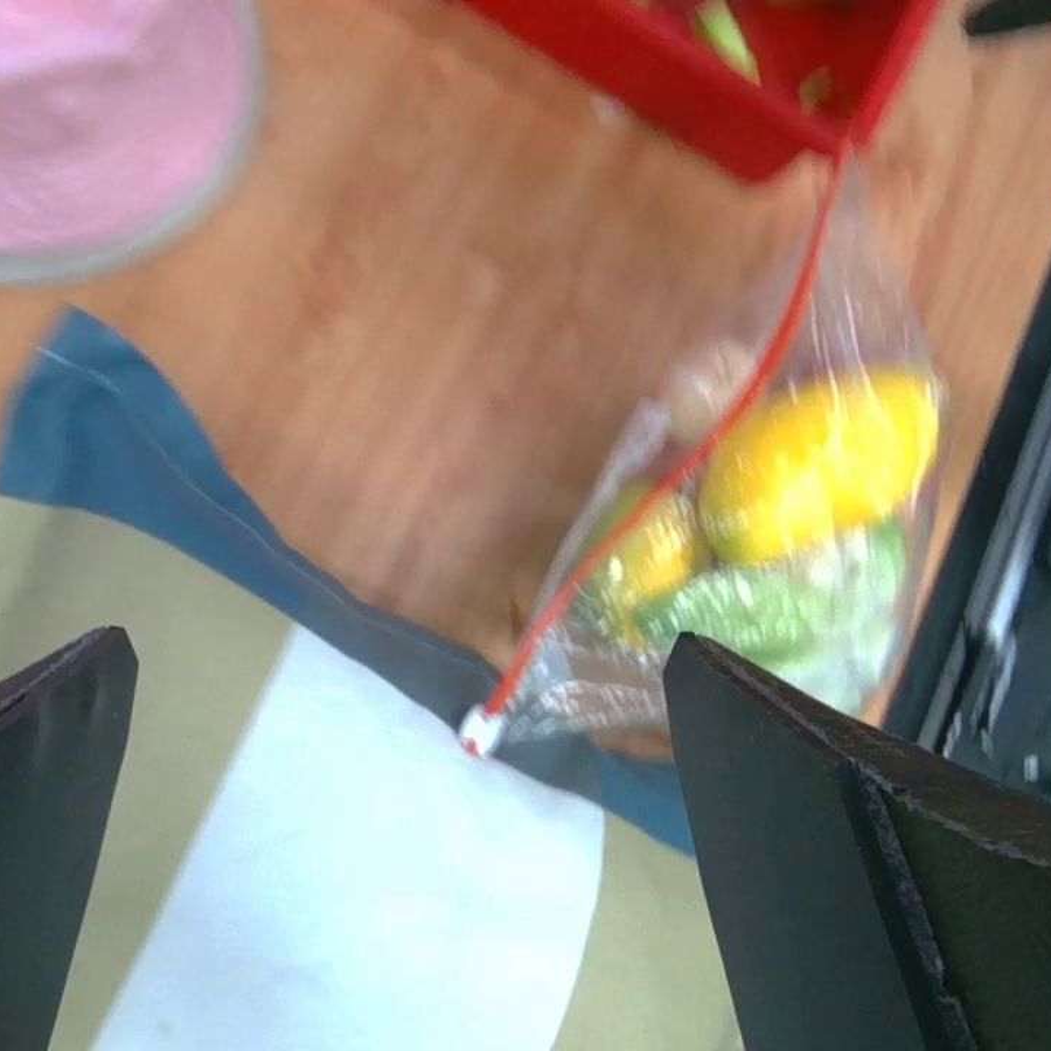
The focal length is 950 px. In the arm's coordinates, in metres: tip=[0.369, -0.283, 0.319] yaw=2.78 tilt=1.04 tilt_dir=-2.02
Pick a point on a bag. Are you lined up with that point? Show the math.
Bag: at (745, 542)
Going straight down, the gripper lands at: (325, 673)
Offset right in the image ≈ 0.162 m
Offset up in the image ≈ 0.053 m
Image right, in the arm's axes = (cos(yaw), sin(yaw)) = (cos(2.78), sin(2.78)) = (-0.935, 0.354)
Image up, in the arm's axes = (-sin(yaw), cos(yaw)) = (-0.354, -0.935)
Move = offset right · image right + offset up · image up = 0.162 · (-0.935, 0.354) + 0.053 · (-0.354, -0.935) = (-0.170, 0.008) m
Goal = tip + move = (0.369, -0.283) + (-0.170, 0.008) = (0.199, -0.275) m
Distance to move = √((-0.170)² + 0.008²) = 0.170 m
Lined up (within 0.02 m)? 0.170 ≥ 0.02, so no
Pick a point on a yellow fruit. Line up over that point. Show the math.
Yellow fruit: at (822, 462)
Going straight down, the gripper lands at: (325, 673)
Offset right in the image ≈ 0.188 m
Offset up in the image ≈ 0.082 m
Image right, in the arm's axes = (cos(yaw), sin(yaw)) = (cos(2.78), sin(2.78)) = (-0.935, 0.354)
Image up, in the arm's axes = (-sin(yaw), cos(yaw)) = (-0.354, -0.935)
Move = offset right · image right + offset up · image up = 0.188 · (-0.935, 0.354) + 0.082 · (-0.354, -0.935) = (-0.205, -0.010) m
Goal = tip + move = (0.369, -0.283) + (-0.205, -0.010) = (0.164, -0.293) m
Distance to move = √((-0.205)² + (-0.010)²) = 0.205 m
Lined up to begin with (within 0.02 m)? 0.205 ≥ 0.02, so no
